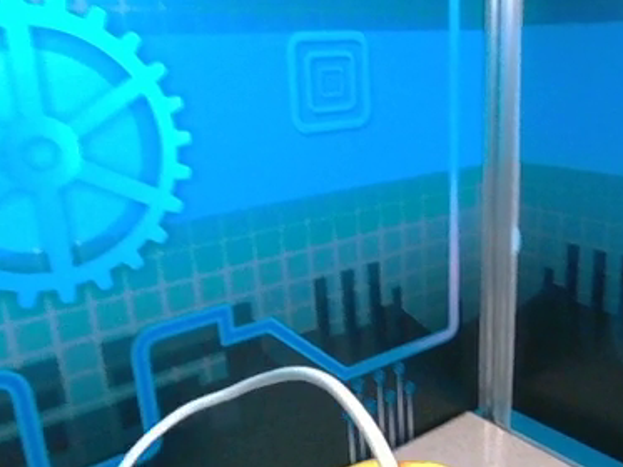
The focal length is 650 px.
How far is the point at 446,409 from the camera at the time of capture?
101.0 cm

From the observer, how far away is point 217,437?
787mm

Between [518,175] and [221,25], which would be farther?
[518,175]

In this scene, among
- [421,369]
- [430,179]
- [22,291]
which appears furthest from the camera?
[421,369]

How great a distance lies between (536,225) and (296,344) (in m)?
0.393

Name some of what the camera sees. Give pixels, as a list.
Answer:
- looping white cable (279, 377)

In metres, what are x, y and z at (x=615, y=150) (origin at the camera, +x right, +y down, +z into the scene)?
(0.388, -0.106, 0.794)

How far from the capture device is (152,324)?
72.1 cm

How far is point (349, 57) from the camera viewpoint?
2.594ft

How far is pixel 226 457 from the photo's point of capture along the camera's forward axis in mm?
798

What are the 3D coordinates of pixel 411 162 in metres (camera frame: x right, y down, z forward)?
(0.136, -0.095, 0.874)

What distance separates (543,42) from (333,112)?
311 millimetres

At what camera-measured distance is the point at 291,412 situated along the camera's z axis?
0.841 meters

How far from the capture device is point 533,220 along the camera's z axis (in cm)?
92.9

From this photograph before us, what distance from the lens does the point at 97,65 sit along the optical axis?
0.644 meters

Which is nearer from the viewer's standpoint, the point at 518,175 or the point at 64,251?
the point at 64,251

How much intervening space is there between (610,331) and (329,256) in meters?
0.402

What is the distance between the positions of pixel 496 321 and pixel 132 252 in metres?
0.580
